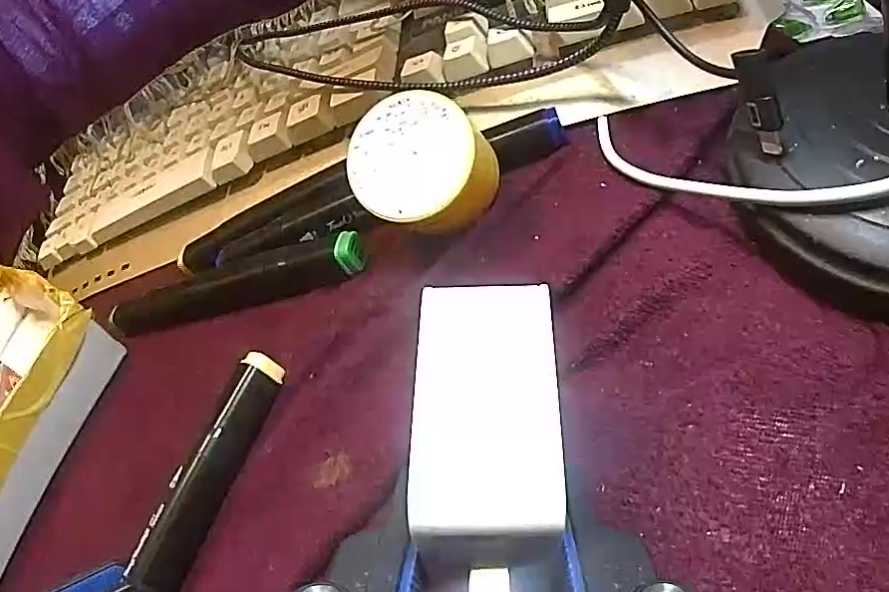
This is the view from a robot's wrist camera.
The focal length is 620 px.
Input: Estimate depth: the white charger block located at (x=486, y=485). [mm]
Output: 88 millimeters.
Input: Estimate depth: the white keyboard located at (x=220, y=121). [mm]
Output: 289 millimeters.
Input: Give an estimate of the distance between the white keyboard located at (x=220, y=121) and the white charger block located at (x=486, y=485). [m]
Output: 0.278 meters.
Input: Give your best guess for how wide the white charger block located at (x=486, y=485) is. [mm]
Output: 23 millimeters.
